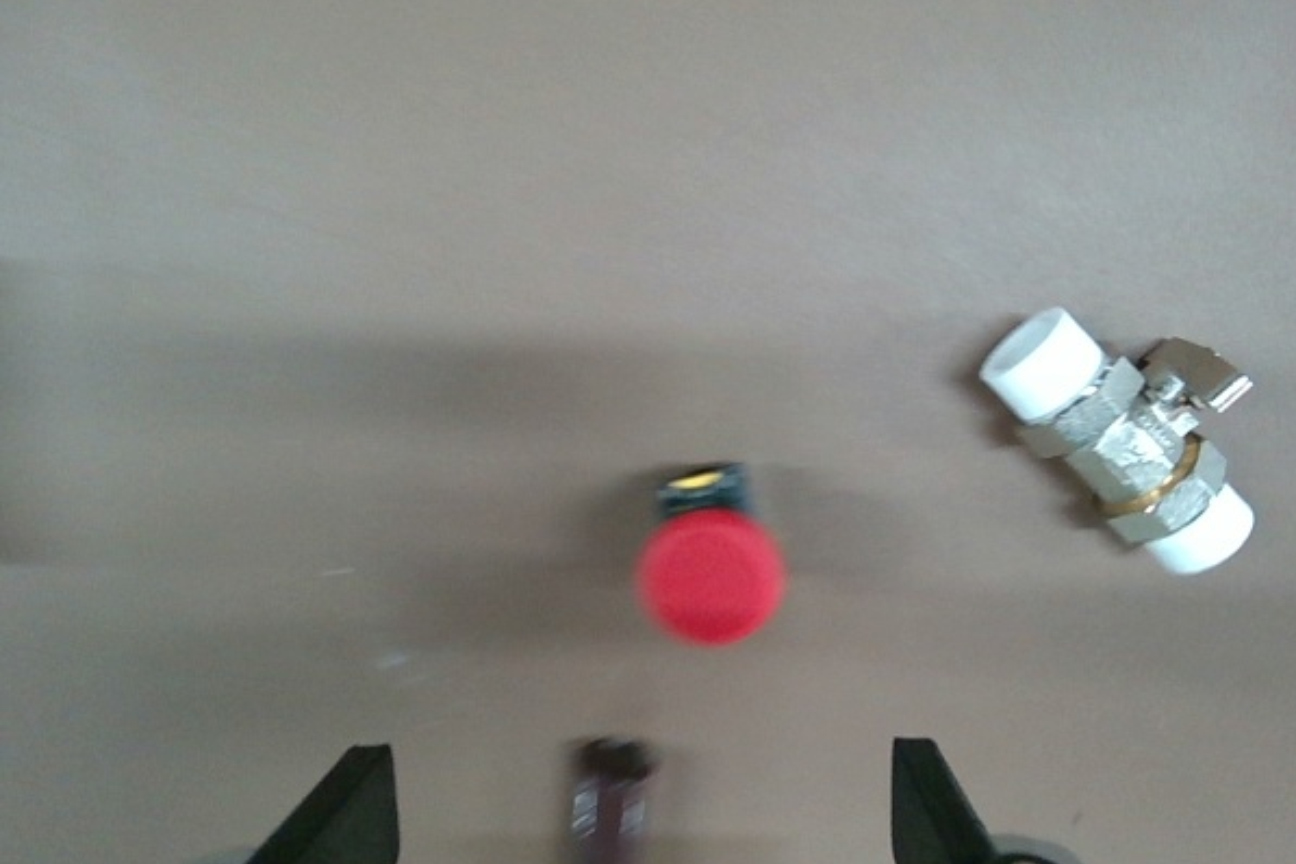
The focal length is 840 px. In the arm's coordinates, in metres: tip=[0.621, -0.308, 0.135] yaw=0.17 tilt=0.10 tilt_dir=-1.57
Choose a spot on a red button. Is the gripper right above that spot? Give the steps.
Red button: at (710, 572)
Where the gripper would land: (667, 624)
Offset right in the image ≈ 0.012 m
Offset up in the image ≈ 0.016 m
Image right, in the arm's axes = (cos(yaw), sin(yaw)) = (cos(0.17), sin(0.17)) = (0.986, 0.169)
Image up, in the arm's axes = (-sin(yaw), cos(yaw)) = (-0.169, 0.986)
Move = offset right · image right + offset up · image up = 0.012 · (0.986, 0.169) + 0.016 · (-0.169, 0.986) = (0.009, 0.018) m
Goal = tip + move = (0.621, -0.308) + (0.009, 0.018) = (0.630, -0.290) m
Length of the move = √(0.009² + 0.018²) = 0.02012 m
Lined up (within 0.02 m)? 0.02012 ≥ 0.02, so no
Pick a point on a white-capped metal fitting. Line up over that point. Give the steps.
White-capped metal fitting: at (1116, 446)
Where the gripper would land: (667, 624)
Offset right in the image ≈ 0.138 m
Offset up in the image ≈ 0.040 m
Image right, in the arm's axes = (cos(yaw), sin(yaw)) = (cos(0.17), sin(0.17)) = (0.986, 0.169)
Image up, in the arm's axes = (-sin(yaw), cos(yaw)) = (-0.169, 0.986)
Move = offset right · image right + offset up · image up = 0.138 · (0.986, 0.169) + 0.040 · (-0.169, 0.986) = (0.129, 0.063) m
Goal = tip + move = (0.621, -0.308) + (0.129, 0.063) = (0.750, -0.245) m
Length of the move = √(0.129² + 0.063²) = 0.144 m
Lined up already (within 0.02 m)? 0.144 ≥ 0.02, so no
